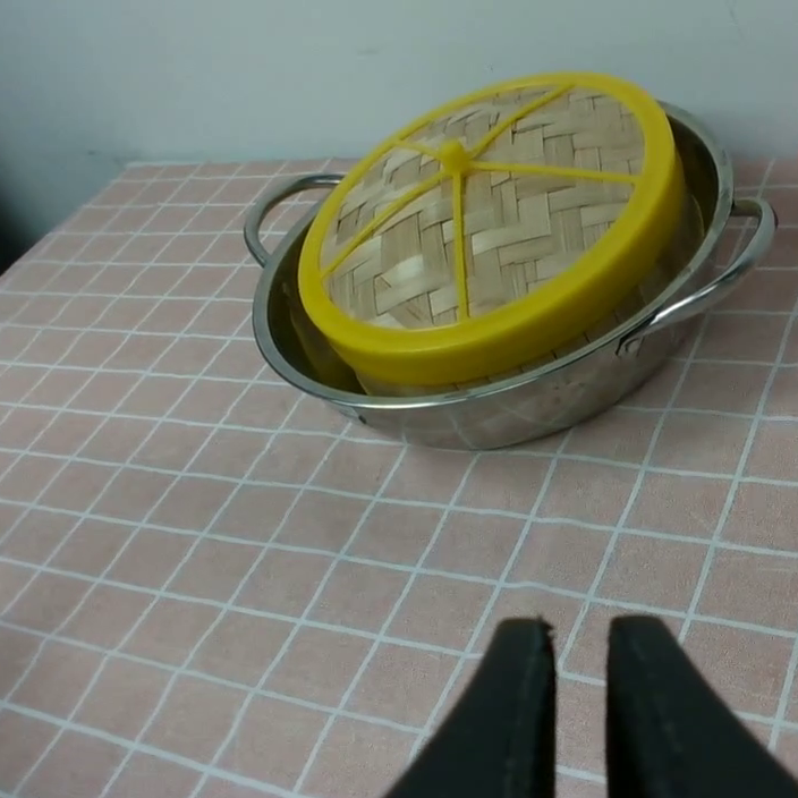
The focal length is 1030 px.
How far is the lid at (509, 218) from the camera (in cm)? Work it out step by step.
Physical size: about 21.2 cm
Edge pixels: (325, 335), (667, 120)
Size in pixels = sqrt((667 - 325)^2 + (335 - 120)^2) = 404 px
Depth = focal length * physical size / size in pixels = 1030 * 21.2 / 404 = 54.0 cm
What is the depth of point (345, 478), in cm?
58.6
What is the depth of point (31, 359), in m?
0.797
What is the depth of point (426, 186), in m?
0.552
